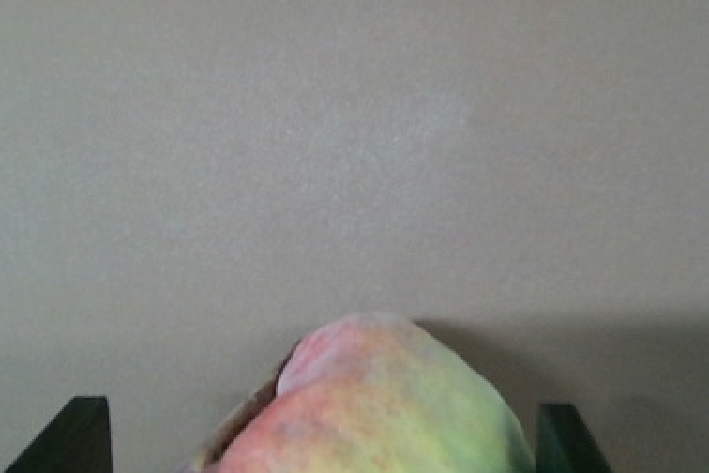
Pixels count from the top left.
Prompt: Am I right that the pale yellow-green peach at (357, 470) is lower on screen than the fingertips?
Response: yes

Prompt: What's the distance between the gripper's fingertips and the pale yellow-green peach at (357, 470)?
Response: 4.5cm

